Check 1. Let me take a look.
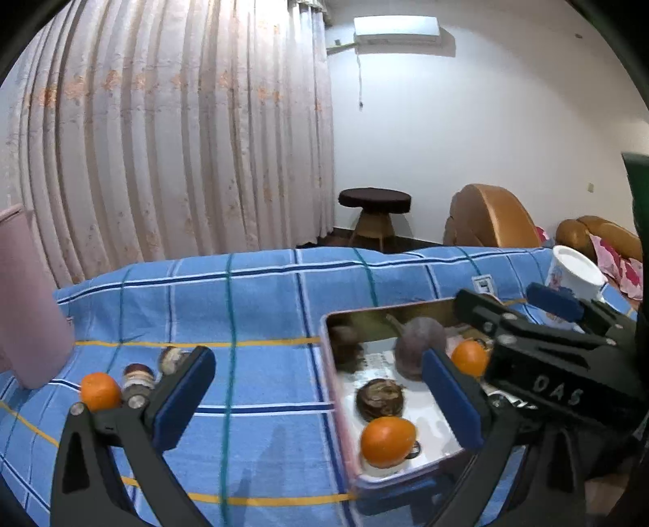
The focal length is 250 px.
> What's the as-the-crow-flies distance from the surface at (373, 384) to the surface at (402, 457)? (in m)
0.064 metres
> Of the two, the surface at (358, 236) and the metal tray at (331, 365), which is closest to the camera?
the metal tray at (331, 365)
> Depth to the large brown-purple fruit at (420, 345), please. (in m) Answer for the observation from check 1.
0.187 metres
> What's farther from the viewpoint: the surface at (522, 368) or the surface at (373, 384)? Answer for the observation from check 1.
the surface at (373, 384)
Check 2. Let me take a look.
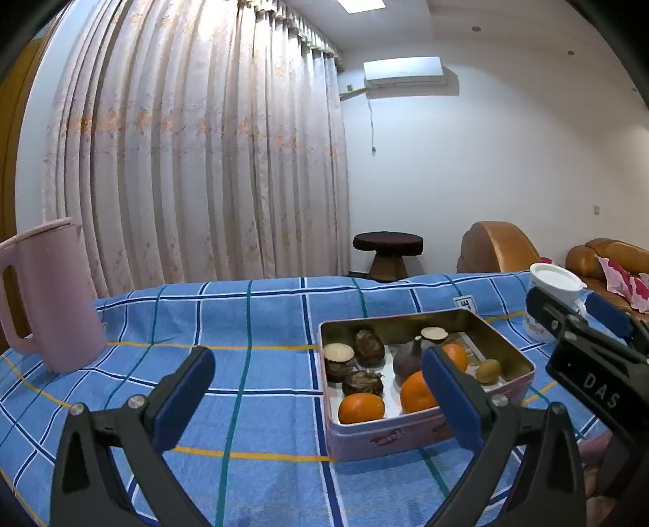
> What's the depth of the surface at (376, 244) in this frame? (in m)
1.931 metres
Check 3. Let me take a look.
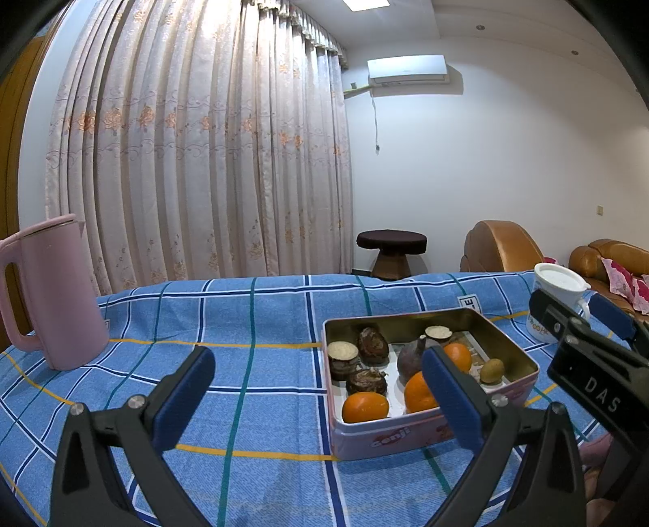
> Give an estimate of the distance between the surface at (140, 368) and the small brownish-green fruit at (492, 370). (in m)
0.409 metres
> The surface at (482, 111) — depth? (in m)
1.594 metres
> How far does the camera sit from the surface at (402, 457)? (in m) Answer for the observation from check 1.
0.123 metres
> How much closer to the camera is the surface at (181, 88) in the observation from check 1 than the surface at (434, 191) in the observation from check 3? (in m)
1.379 metres
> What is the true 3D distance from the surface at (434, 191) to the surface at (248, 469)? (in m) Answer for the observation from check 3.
2.507 metres
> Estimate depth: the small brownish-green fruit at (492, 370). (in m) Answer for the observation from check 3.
0.197 metres
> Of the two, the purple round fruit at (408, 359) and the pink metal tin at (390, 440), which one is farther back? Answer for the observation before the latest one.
the purple round fruit
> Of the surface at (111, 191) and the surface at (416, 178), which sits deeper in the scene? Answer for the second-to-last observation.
the surface at (416, 178)
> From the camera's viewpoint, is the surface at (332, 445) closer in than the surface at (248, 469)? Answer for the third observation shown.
no
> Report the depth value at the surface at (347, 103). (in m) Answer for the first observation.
1.976 metres
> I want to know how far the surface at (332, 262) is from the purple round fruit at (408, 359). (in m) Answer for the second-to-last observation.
2.129 metres
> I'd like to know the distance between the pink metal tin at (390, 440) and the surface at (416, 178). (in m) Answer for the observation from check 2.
2.465 metres
